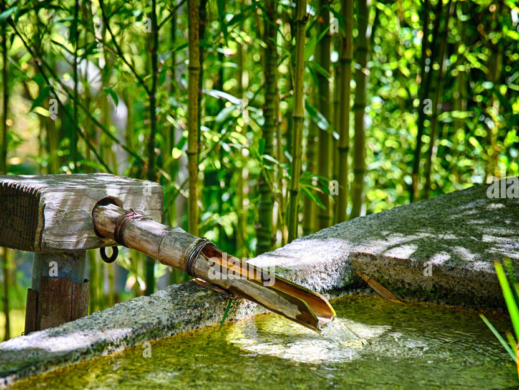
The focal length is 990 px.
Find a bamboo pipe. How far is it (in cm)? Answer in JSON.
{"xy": [211, 265], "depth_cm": 135.5}
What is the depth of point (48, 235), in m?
1.368
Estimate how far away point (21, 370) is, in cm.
118.2
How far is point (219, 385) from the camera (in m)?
1.219
